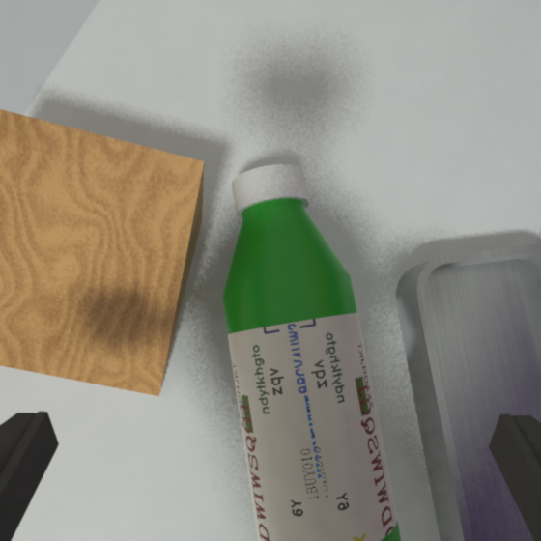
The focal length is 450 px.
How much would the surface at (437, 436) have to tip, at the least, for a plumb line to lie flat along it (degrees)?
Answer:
About 0°.
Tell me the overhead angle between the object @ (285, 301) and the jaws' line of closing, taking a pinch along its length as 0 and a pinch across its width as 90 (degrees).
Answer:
About 80°.
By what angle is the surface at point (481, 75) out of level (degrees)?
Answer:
About 0°.
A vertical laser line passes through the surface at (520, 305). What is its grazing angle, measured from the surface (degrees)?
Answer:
About 90°.
